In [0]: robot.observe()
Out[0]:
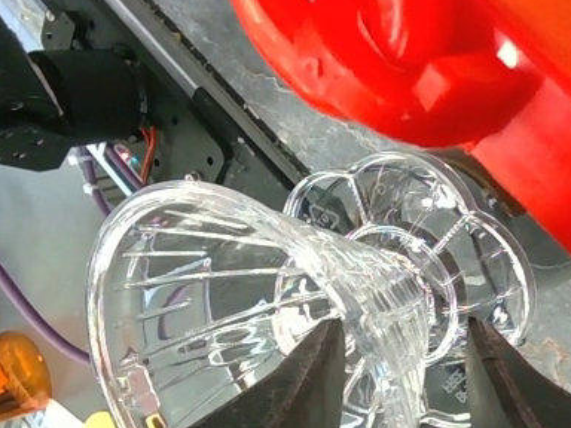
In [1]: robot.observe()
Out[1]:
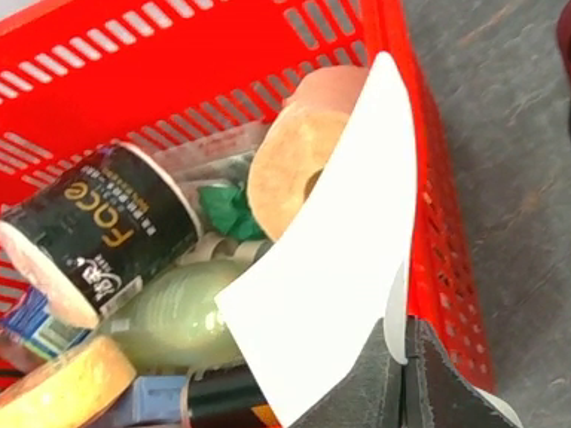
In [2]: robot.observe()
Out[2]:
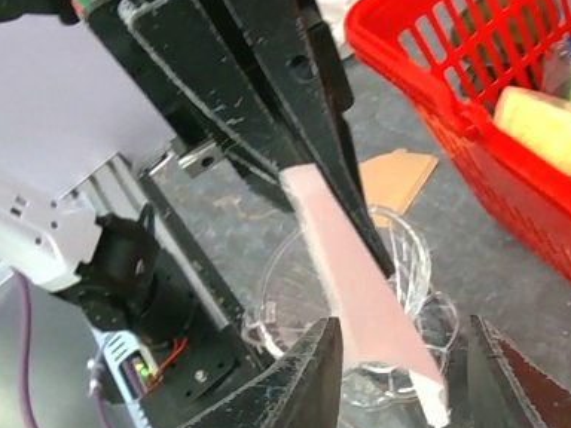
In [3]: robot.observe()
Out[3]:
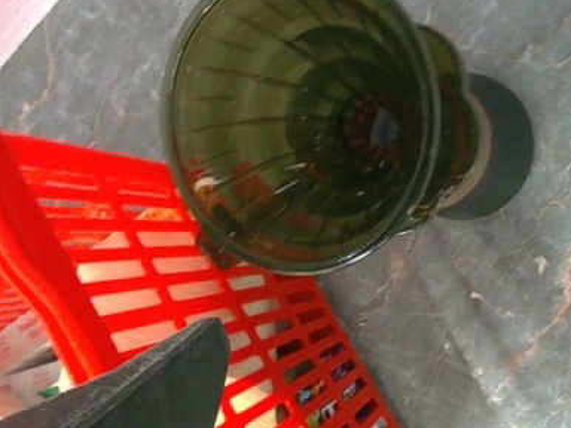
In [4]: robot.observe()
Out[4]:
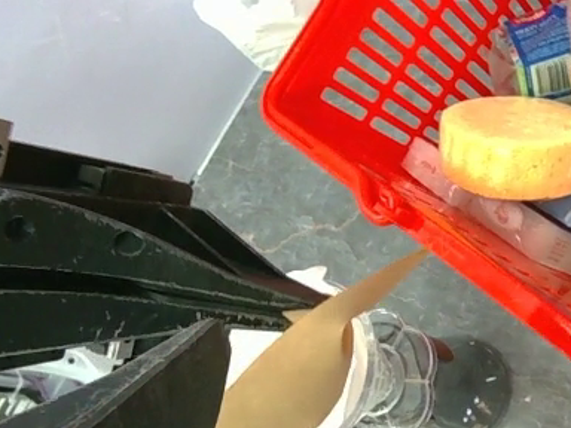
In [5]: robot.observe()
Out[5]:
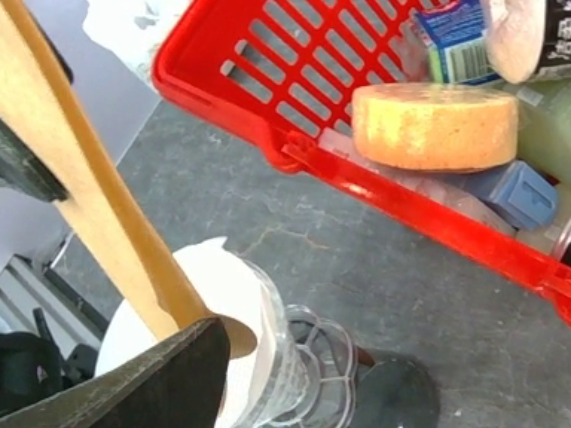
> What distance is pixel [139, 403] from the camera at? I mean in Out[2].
Approx. 65.6 centimetres
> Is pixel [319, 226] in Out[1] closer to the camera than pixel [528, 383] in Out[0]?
No
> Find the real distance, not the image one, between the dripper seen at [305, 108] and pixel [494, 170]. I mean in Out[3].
Approx. 12.8 centimetres
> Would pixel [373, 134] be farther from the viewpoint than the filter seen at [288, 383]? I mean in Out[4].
Yes
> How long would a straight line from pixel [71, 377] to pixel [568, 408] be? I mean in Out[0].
Approx. 65.5 centimetres
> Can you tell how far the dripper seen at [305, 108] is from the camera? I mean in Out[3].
Approx. 27.6 centimetres
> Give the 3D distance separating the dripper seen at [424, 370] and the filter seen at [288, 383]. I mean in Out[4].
Approx. 21.3 centimetres
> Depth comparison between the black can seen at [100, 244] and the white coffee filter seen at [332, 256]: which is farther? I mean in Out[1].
The black can
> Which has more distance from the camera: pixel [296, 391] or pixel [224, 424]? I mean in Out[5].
Pixel [296, 391]
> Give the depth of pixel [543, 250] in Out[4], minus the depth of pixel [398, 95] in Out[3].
13.2 centimetres
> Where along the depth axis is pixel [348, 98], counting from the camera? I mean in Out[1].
Approx. 40.2 centimetres
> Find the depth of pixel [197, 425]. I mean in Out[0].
Approx. 8.8 centimetres
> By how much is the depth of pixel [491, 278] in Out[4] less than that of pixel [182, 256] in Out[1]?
24.5 centimetres
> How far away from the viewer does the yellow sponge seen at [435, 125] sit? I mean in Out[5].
Approx. 36.0 centimetres
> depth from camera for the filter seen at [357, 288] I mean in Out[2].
Approx. 21.9 centimetres
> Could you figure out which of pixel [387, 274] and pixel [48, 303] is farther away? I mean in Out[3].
Pixel [387, 274]
